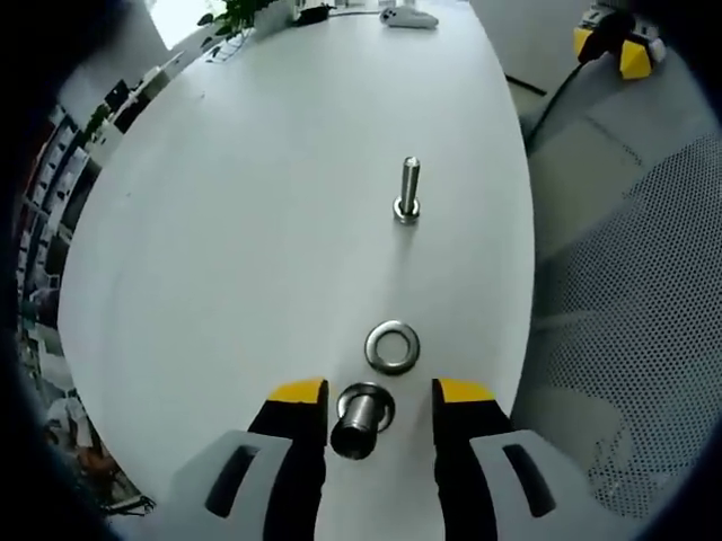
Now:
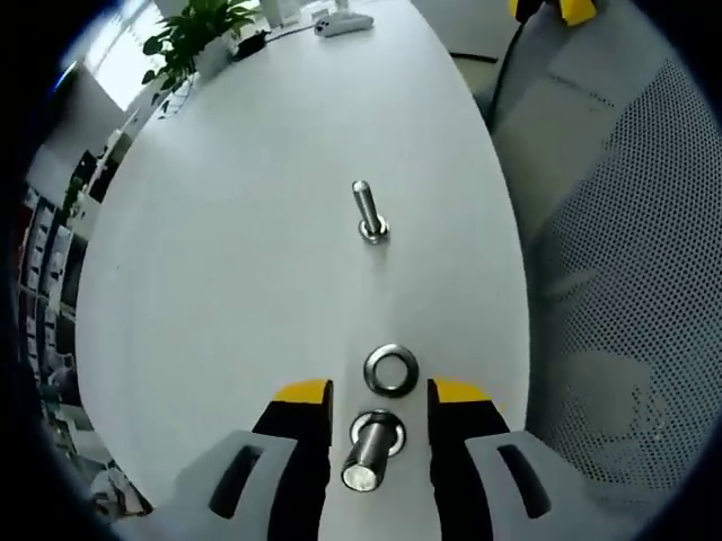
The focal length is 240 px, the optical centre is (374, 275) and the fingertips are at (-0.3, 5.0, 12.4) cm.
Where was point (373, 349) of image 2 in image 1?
[379, 323]
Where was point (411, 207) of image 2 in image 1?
[440, 202]
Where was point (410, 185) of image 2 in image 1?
[445, 180]
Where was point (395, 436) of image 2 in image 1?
[383, 412]
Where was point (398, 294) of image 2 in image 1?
[415, 277]
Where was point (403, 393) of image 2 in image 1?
[400, 372]
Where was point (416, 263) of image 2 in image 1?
[438, 252]
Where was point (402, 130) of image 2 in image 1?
[447, 130]
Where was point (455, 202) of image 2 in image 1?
[483, 206]
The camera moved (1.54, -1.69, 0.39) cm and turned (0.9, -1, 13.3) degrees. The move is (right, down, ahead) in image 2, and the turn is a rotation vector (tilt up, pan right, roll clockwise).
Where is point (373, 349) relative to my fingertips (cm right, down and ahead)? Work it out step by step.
Same point in image 1: (379, 323)
Lens distortion: too large to triangulate
Depth by eye ≈ 15.9 cm
Right of the camera ≈ -0.1 cm
Down from the camera ≈ 5.2 cm
From the fingertips = (right, down, depth) − fingertips = (-0.1, 5.2, 15.9) − (-0.3, 5.0, 12.4) = (0.2, 0.2, 3.5) cm
Between the fingers? no
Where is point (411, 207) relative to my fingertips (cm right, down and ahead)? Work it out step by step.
Same point in image 1: (440, 202)
Lens distortion: too large to triangulate
Depth by eye ≈ 18.2 cm
Right of the camera ≈ 2.9 cm
Down from the camera ≈ -5.3 cm
From the fingertips = (right, down, depth) − fingertips = (2.9, -5.3, 18.2) − (-0.3, 5.0, 12.4) = (3.2, -10.3, 5.8) cm
Between the fingers? no
